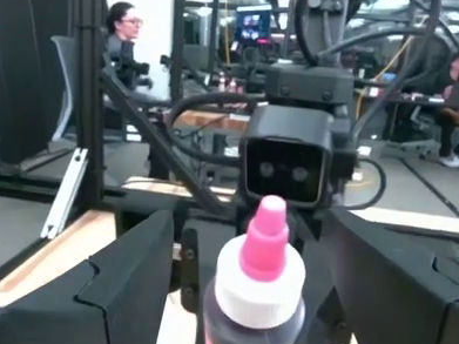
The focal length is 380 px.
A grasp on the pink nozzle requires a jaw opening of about 11 millimetres.
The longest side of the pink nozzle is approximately 25 millimetres.
